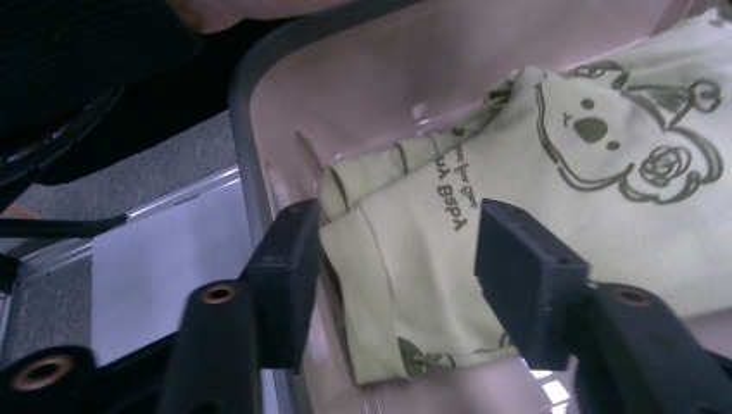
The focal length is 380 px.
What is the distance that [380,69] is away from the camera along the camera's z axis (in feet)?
0.657

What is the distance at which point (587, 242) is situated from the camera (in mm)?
151

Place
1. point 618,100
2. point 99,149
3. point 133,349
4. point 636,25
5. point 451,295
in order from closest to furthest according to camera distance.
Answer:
point 451,295
point 618,100
point 133,349
point 636,25
point 99,149

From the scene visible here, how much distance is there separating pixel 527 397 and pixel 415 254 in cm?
7.4

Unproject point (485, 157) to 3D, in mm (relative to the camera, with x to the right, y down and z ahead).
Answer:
(55, -22, 170)

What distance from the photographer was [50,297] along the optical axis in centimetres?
102.5

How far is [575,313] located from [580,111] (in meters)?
0.139

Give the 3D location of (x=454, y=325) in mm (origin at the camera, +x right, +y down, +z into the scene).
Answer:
(36, 48, 153)

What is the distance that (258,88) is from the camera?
0.162 m

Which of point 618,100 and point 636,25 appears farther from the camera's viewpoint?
point 636,25

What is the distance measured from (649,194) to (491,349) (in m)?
0.091

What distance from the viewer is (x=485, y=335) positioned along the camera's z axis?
0.149 m

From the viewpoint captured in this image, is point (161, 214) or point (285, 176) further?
point (161, 214)

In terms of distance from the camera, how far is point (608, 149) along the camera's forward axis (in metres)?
0.167

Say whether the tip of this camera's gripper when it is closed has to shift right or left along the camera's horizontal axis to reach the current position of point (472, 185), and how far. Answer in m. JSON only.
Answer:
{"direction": "right", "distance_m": 0.039}

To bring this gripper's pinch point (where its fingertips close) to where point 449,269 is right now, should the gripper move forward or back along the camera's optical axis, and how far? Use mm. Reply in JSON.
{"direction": "forward", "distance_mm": 44}

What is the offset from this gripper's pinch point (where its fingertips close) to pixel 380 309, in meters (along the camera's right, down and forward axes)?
(-0.003, 0.035, 0.039)

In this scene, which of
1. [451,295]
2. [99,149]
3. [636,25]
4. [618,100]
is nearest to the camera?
[451,295]

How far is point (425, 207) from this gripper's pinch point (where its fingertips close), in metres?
0.053

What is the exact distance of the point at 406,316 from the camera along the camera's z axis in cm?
15.2

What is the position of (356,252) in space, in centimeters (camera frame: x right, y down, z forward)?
(-0.4, 1.9, 15.7)

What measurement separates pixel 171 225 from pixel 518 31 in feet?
0.769

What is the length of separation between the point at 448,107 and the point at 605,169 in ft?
0.324

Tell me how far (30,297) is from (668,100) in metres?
1.408

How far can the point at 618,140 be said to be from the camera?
0.168 m

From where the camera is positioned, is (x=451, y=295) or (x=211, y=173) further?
(x=211, y=173)

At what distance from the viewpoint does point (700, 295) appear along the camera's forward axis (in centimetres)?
13.1
